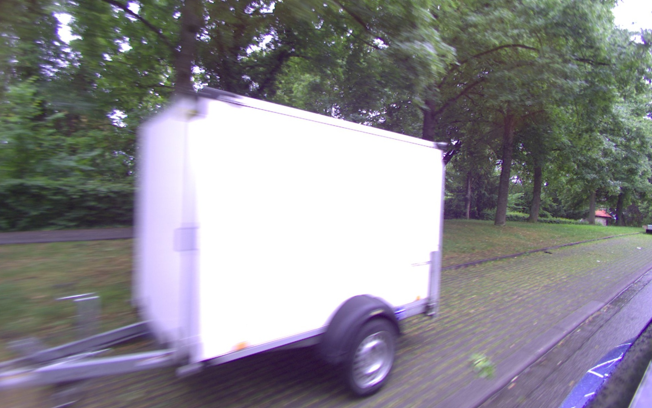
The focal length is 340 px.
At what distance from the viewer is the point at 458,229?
12.2 m

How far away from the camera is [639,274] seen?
7473 mm

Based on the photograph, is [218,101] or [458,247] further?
[458,247]

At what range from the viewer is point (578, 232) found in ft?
53.9

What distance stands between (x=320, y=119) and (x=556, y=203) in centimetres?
5078

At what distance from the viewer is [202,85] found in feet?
6.37

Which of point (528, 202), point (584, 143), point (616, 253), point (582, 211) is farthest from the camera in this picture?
point (582, 211)

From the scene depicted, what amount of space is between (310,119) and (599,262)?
390 inches

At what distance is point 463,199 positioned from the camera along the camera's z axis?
118 ft

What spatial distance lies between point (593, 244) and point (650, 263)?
4.50m

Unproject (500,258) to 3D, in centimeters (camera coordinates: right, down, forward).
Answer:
(444, 134, 881)

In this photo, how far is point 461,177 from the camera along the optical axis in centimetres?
3214

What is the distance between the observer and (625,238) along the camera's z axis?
55.4 ft

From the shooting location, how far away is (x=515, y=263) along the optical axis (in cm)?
824

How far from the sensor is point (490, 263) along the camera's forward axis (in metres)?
8.20

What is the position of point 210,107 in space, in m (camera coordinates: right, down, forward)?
(-0.68, -0.55, 2.00)

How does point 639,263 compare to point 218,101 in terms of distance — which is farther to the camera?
point 639,263

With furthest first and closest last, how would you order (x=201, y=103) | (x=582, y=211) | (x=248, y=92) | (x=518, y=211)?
(x=582, y=211) > (x=518, y=211) > (x=248, y=92) > (x=201, y=103)

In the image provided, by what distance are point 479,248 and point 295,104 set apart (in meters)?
8.75

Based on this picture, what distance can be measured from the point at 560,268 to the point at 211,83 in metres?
8.74

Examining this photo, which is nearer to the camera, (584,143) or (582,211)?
(584,143)

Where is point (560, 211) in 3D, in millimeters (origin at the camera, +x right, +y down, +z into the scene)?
(32431, 967, 47737)

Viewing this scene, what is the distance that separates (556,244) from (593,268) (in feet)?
13.4
